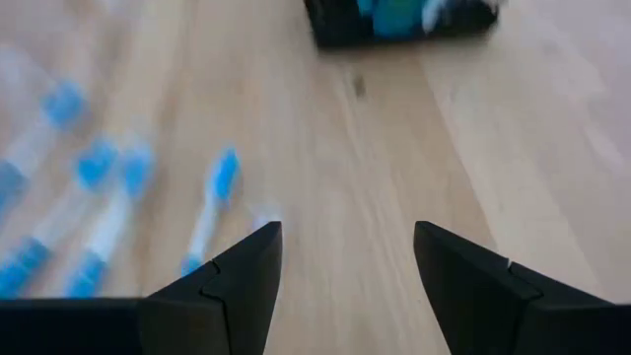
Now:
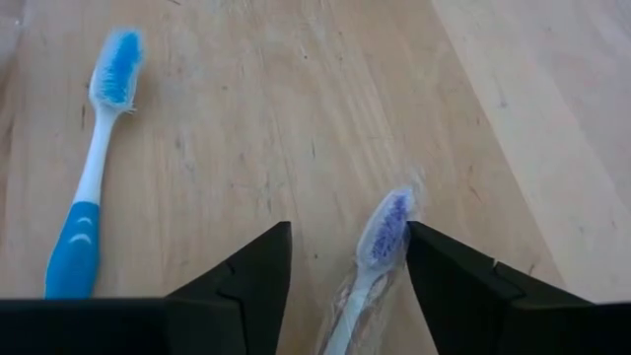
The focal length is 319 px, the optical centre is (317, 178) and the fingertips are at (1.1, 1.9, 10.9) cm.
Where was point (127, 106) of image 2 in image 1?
[227, 196]
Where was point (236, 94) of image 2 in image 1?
[298, 191]
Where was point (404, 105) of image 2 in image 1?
[418, 205]
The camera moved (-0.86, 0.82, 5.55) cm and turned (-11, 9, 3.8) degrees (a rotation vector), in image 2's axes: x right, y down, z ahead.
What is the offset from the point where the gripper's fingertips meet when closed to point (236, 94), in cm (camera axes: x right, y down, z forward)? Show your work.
Match in image 1: (298, 191)
Lens distortion: small
Corrected for the turn = (298, 191) rotated by (11, -9, -3.8) degrees = (245, 132)
Parallax in y = 132 − 94 = 38 px
Pixels from centre = 132 − 178 = -46 px
Depth = (focal length × move down − pixels from centre × move ahead) / parallax = (319 × 0.82 − (-46) × 5.55) / 38 = (261.58 − (-255.3)) / 38 = 516.88 / 38 = 13.6 cm
Right of the camera = (x − centre x) × depth / focal length = (236 − 317) × 13.6 / 319 = -3.5 cm
Down from the camera = (y − centre y) × depth / focal length = (94 − 178) × 13.6 / 319 = -3.6 cm
From the fingertips = (right, down, depth) − fingertips = (-3.5, -3.6, 13.6) − (1.1, 1.9, 10.9) = (-4.6, -5.5, 2.7) cm
Between the fingers? no
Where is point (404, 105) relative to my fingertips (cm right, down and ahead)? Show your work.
Match in image 1: (418, 205)
Lens distortion: small
Corrected for the turn = (418, 205) rotated by (11, -9, -3.8) degrees = (365, 139)
Parallax in x = 365 − 404 = -39 px
Pixels from centre = 365 − 317 = 48 px
Depth = (focal length × move right − pixels from centre × move ahead) / parallax = (319 × (-0.86) − 48 × 5.55) / (-39) = (-274.34 − 266.4) / (-39) = -540.74 / (-39) = 13.9 cm
Right of the camera = (x − centre x) × depth / focal length = (404 − 317) × 13.9 / 319 = 3.8 cm
Down from the camera = (y − centre y) × depth / focal length = (105 − 178) × 13.9 / 319 = -3.2 cm
From the fingertips = (right, down, depth) − fingertips = (3.8, -3.2, 13.9) − (1.1, 1.9, 10.9) = (2.7, -5.1, 3.0) cm
Between the fingers? no
